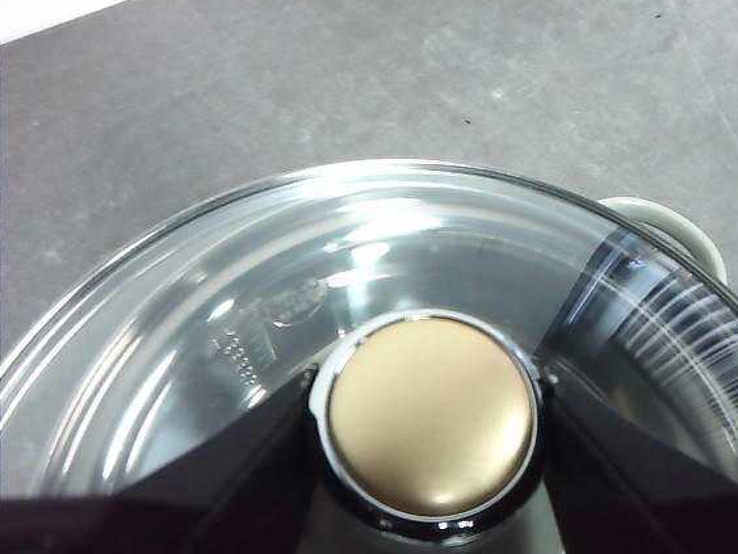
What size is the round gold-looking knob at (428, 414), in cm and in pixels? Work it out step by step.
Actual size ≈ 3.4 cm
Endpoints: (352, 356), (511, 478)
Size in pixels = √((511 − 352)² + (478 − 356)²) = 200 px
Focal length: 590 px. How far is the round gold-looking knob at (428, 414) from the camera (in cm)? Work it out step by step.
Distance from the camera = focal length × actual size ÷ size in pixels = 590 × 3.4 ÷ 200 = 10.0 cm
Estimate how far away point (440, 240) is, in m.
0.187
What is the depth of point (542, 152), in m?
0.441
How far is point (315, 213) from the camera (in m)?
0.184
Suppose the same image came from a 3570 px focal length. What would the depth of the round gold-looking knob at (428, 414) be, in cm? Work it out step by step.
Distance from the camera = focal length × actual size ÷ size in pixels = 3570 × 3.4 ÷ 200 = 60.7 cm
